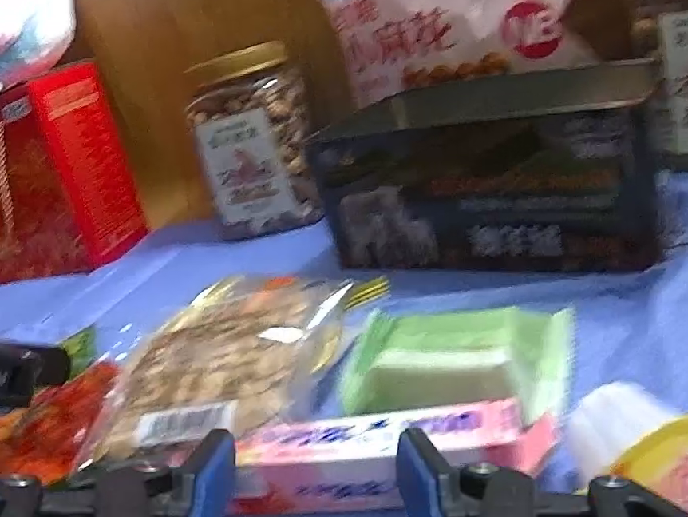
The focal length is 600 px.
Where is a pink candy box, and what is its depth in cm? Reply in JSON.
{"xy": [322, 464], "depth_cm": 18.1}
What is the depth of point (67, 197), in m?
0.516
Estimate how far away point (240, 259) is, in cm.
46.0
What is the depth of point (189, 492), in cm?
9.8
